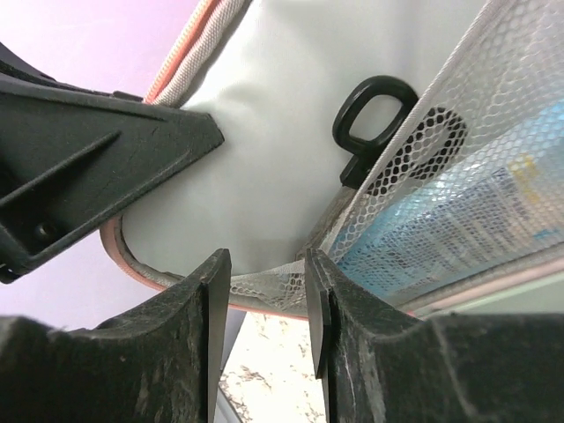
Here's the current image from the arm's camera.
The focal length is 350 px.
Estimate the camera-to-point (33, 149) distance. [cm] approximately 12.1cm
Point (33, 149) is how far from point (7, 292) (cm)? approximately 43.2cm
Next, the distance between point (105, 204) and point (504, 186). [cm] approximately 15.5cm
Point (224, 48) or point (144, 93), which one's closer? point (224, 48)
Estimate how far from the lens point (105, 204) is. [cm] approximately 12.8cm
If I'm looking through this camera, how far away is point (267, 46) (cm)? approximately 11.3cm
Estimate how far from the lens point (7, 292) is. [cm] approximately 43.8cm
